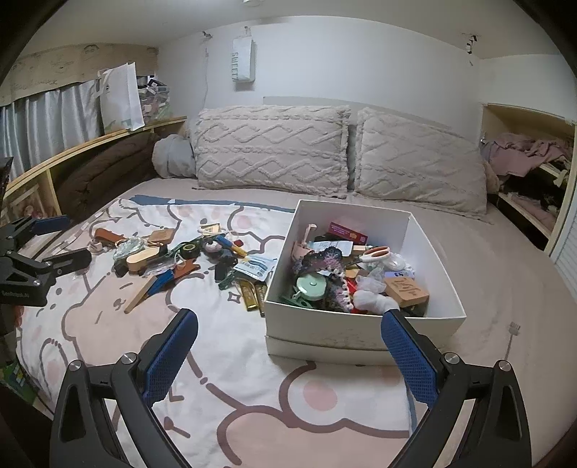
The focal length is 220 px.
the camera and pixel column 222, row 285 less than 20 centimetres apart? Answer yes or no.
no
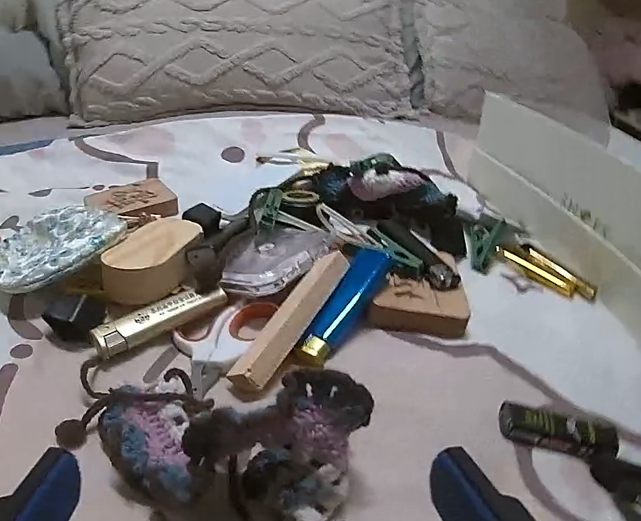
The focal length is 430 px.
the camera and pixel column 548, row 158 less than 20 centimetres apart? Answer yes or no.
no
